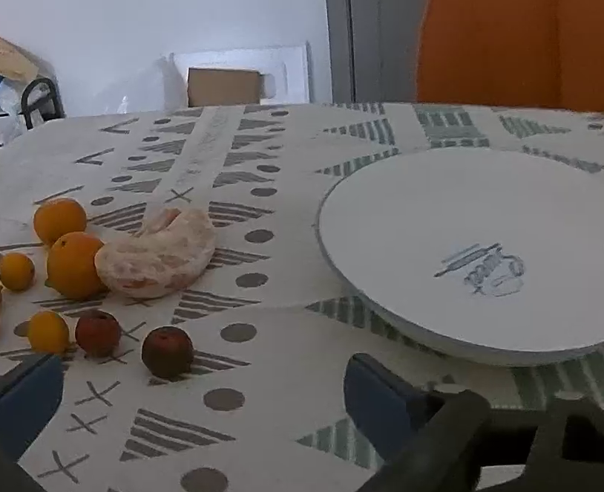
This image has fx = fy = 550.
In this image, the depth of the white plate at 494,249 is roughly 13.0 in.
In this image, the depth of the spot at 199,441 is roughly 8.9 in.
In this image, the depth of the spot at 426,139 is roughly 18.7 in.
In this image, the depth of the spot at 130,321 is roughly 11.7 in.
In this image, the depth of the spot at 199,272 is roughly 12.8 in.
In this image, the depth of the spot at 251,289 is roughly 12.5 in.
